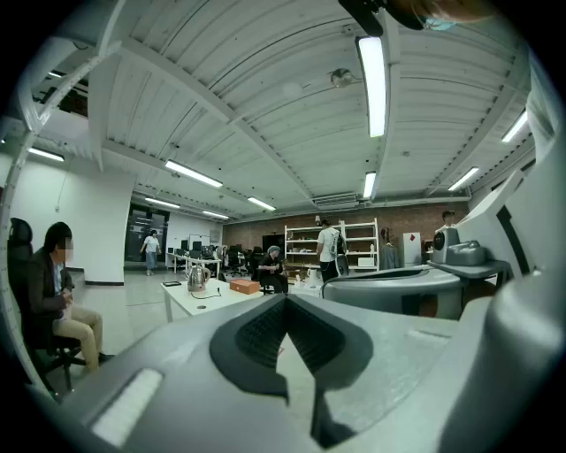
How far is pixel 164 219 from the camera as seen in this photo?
4477 millimetres

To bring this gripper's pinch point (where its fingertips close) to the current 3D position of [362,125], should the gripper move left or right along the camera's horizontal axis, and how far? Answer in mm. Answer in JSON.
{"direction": "right", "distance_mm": 1135}

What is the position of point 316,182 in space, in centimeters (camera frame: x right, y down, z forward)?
(85.5, -121.6, 346.9)

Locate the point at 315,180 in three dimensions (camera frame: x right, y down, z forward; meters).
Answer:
(0.800, -1.240, 3.330)

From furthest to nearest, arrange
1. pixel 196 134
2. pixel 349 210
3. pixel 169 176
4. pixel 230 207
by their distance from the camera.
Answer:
pixel 230 207
pixel 349 210
pixel 169 176
pixel 196 134

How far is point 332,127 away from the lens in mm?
1668

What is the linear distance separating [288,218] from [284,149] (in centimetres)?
342.2

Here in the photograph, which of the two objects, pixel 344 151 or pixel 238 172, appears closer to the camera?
pixel 344 151

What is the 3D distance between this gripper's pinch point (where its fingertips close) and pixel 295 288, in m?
2.42

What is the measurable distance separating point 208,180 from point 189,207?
3.36 meters

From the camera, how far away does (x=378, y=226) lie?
386.3 cm

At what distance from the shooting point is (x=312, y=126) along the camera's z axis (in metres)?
1.67

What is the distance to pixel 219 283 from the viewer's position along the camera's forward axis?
49.55 inches

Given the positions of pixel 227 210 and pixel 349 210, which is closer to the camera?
pixel 349 210

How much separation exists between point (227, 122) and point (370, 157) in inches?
101.00

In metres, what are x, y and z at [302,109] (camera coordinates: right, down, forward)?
(0.226, -1.541, 1.396)

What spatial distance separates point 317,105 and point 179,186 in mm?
4133

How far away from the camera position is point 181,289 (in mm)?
906

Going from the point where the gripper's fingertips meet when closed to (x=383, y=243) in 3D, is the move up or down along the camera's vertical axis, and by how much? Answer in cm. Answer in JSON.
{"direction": "down", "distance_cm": 46.5}

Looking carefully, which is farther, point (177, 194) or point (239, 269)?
point (239, 269)

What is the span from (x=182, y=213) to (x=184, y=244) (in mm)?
1726

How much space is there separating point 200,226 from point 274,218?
3498 mm

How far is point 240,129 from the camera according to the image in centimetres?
151.3

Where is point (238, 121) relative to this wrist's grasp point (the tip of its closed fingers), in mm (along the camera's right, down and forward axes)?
(-627, -1472, 1350)

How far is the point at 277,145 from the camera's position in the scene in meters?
2.11

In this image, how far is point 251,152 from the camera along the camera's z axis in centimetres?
227.0

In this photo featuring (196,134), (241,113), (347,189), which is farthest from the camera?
(347,189)
